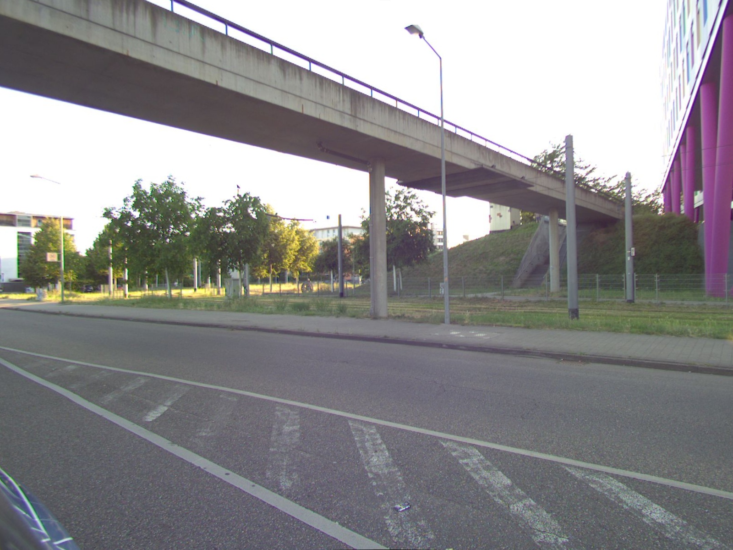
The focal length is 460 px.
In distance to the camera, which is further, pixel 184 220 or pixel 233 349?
pixel 184 220

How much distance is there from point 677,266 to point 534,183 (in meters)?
13.7

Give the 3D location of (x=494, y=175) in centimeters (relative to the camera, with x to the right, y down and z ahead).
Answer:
(581, -435, 2037)

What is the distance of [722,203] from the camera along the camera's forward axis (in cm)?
2132

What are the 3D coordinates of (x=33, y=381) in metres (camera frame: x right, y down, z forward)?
(-5.02, 1.56, 7.16)

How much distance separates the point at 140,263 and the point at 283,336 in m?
19.4

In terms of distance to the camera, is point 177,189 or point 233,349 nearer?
point 233,349

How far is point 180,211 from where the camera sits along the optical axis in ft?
91.3

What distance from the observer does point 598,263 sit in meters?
34.0

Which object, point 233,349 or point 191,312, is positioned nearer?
point 233,349

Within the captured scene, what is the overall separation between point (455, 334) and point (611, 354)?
166 inches

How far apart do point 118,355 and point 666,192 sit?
62.7 m

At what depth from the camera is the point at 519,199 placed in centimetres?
2672

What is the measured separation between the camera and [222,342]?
472 inches

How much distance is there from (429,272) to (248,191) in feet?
77.4

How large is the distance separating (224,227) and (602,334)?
19.1 m

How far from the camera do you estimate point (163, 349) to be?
10799mm

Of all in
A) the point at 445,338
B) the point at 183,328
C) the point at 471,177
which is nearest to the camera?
the point at 445,338

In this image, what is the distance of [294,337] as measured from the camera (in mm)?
13312

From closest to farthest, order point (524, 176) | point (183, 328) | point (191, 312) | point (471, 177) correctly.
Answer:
point (183, 328)
point (471, 177)
point (191, 312)
point (524, 176)

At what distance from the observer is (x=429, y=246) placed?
33709 millimetres

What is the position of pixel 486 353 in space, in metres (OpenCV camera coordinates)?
(2.62, 1.65, 9.80)

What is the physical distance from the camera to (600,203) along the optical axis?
110 ft
